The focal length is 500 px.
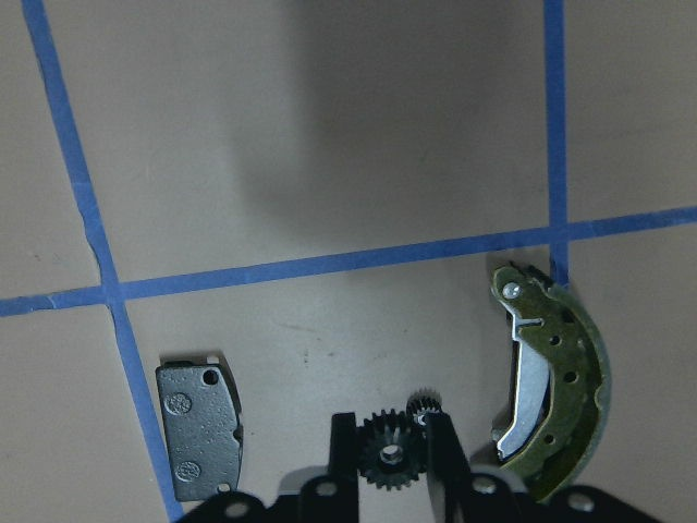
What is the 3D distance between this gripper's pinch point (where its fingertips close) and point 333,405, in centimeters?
14.4

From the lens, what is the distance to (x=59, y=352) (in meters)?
0.277

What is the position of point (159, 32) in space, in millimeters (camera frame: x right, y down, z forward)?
(-88, -107, 233)

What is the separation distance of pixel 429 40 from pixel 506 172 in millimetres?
77

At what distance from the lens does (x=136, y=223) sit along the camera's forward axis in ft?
0.848

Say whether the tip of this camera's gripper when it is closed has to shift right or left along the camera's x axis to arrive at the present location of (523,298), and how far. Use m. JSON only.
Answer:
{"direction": "right", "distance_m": 0.078}

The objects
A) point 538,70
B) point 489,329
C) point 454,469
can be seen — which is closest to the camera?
point 454,469

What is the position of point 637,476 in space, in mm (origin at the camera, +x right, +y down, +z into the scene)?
(190, 141, 334)

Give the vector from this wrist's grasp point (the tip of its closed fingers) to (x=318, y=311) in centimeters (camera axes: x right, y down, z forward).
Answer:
(-3.1, -3.1, 12.0)

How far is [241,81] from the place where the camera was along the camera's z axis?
0.241 meters

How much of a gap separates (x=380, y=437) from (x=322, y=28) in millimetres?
187

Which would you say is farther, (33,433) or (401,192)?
(33,433)

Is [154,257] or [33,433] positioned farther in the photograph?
[33,433]

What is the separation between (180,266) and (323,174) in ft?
0.296

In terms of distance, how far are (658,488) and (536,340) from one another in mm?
164

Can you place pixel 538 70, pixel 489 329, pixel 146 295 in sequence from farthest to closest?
pixel 489 329, pixel 146 295, pixel 538 70

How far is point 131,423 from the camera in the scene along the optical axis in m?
0.293

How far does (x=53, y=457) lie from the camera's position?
0.296 m

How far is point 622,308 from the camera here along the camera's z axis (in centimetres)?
29.4

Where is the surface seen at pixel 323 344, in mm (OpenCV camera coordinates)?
(-16, 46, 287)

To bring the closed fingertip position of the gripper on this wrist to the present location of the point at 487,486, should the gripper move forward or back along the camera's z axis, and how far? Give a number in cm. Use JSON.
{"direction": "back", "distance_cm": 4.7}

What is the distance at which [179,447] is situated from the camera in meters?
0.289

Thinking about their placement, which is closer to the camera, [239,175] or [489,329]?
[239,175]

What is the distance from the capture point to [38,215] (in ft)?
0.832

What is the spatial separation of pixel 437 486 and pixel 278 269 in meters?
0.177

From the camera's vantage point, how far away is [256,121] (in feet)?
0.812

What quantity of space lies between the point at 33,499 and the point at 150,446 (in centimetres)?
8.2
